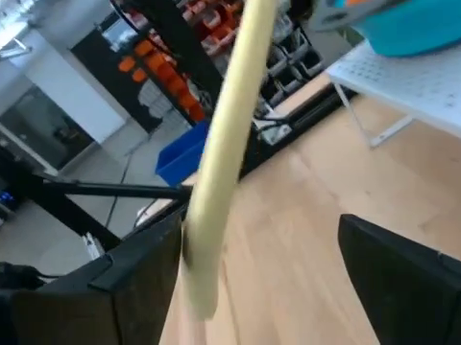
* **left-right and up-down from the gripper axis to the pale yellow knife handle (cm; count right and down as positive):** [-1.0, -3.3]
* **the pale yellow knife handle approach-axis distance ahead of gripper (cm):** 1.8
